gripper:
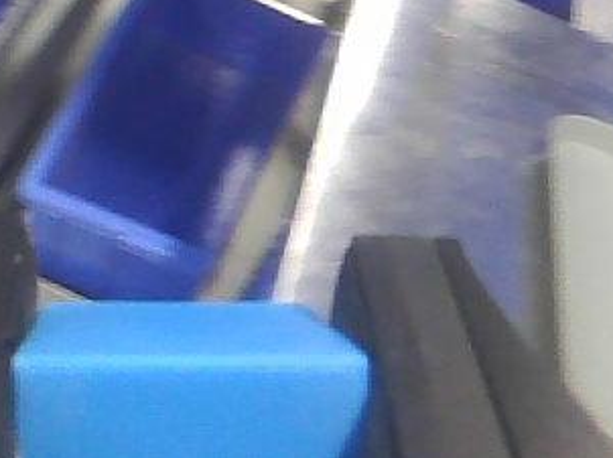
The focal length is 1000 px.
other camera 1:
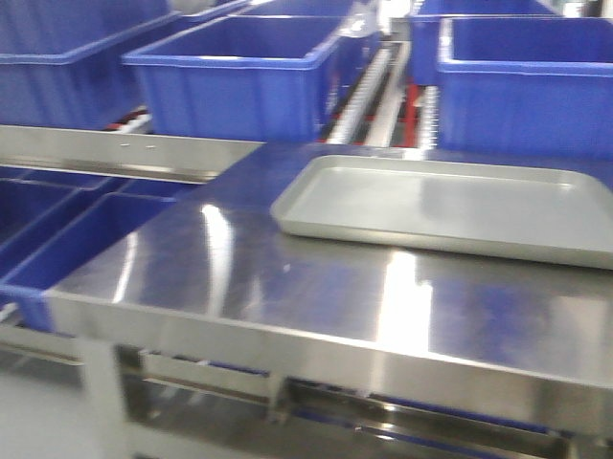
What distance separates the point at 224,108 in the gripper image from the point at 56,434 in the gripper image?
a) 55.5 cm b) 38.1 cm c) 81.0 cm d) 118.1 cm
d
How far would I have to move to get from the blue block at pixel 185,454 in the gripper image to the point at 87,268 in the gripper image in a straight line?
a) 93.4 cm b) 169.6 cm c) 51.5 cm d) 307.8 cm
a
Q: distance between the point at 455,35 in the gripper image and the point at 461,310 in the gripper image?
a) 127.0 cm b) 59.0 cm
b
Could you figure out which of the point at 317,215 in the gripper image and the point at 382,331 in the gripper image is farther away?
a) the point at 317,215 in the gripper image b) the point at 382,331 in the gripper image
a
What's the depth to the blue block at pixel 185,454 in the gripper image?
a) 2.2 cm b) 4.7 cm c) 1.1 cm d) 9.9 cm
d
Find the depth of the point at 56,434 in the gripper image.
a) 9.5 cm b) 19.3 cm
a
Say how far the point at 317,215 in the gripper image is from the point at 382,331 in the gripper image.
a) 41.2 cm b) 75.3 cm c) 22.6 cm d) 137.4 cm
a
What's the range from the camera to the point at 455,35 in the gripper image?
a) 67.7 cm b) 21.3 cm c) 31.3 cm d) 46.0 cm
a
